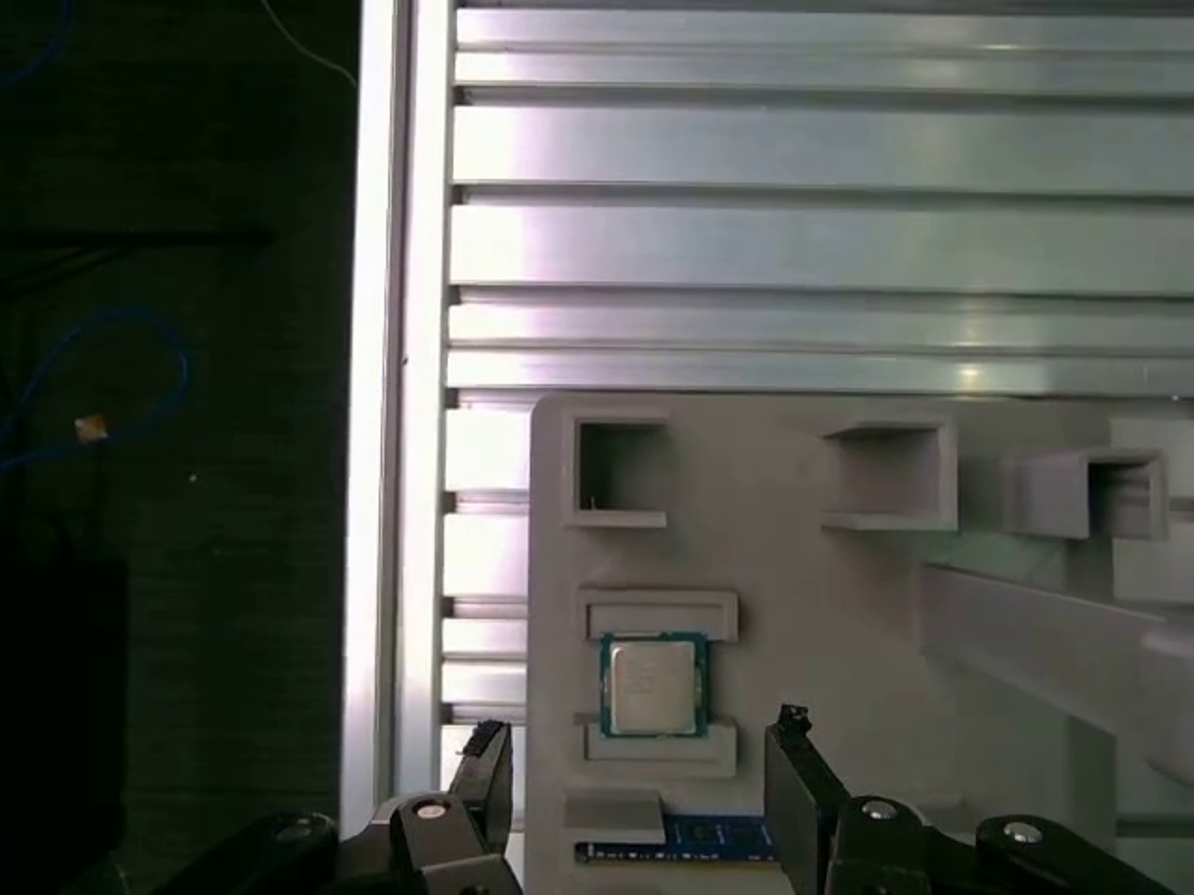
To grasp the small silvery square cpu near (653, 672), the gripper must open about 37 mm.
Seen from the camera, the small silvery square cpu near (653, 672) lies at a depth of 259 mm.
